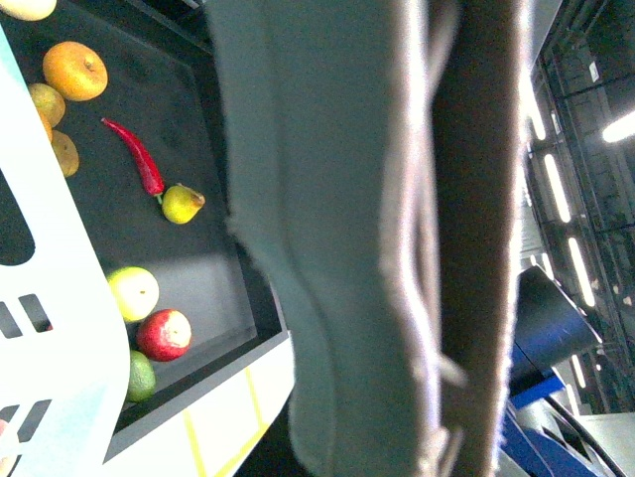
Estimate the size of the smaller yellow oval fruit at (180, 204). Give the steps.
Actual span ≈ 7.0 cm
Opposite edges: (172, 222), (189, 188)
Apparent span = sqrt((189 - 172)^2 + (222 - 188)^2) = 38 px
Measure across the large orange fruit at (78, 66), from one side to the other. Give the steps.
Actual span ≈ 7.9 cm
Opposite edges: (58, 91), (92, 51)
Apparent span = sqrt((92 - 58)^2 + (91 - 51)^2) = 52 px
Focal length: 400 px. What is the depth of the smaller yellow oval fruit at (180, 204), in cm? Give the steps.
Depth = focal length * actual span / apparent span = 400 * 7.0 / 38 = 73.7 cm
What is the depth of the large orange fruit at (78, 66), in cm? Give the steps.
Depth = focal length * actual span / apparent span = 400 * 7.9 / 52 = 60.8 cm
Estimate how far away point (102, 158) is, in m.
0.630
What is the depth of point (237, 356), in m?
0.773
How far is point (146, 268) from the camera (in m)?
0.661
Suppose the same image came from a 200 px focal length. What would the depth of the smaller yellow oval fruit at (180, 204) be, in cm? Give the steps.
Depth = focal length * actual span / apparent span = 200 * 7.0 / 38 = 36.8 cm
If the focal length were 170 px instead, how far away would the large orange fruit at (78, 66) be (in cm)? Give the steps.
Depth = focal length * actual span / apparent span = 170 * 7.9 / 52 = 25.8 cm
